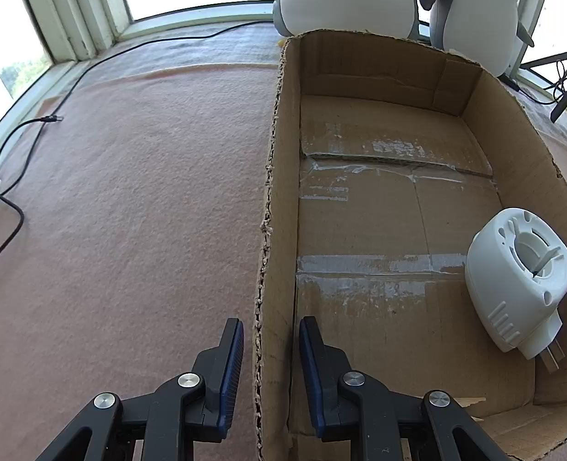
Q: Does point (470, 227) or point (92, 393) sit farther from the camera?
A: Point (470, 227)
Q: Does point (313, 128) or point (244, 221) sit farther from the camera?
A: Point (313, 128)
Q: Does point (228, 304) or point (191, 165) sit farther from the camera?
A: Point (191, 165)
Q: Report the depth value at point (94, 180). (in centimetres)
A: 19.0 cm
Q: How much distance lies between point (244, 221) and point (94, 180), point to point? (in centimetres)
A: 13.6 cm
